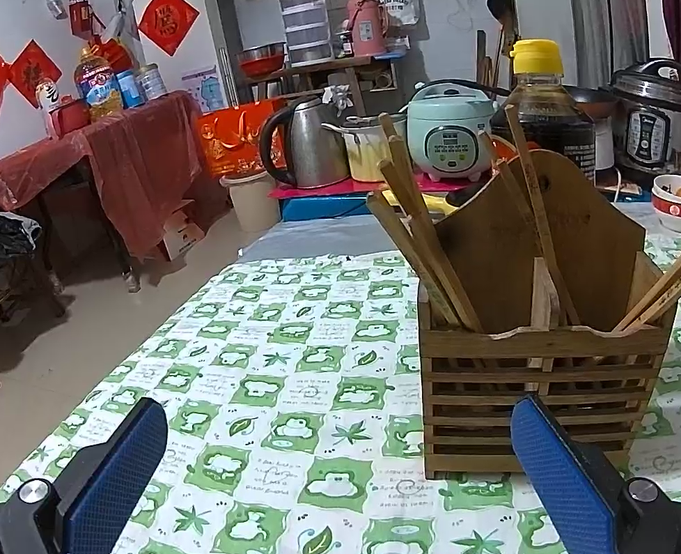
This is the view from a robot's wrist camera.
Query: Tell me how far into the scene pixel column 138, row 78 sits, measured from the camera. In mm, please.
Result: 1686mm
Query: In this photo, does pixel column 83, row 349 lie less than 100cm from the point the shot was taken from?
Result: No
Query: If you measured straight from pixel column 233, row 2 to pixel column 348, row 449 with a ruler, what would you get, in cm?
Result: 266.8cm
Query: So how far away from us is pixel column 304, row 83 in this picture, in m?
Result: 2.073m
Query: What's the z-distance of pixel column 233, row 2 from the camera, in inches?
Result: 85.1in
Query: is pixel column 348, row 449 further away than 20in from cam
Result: No
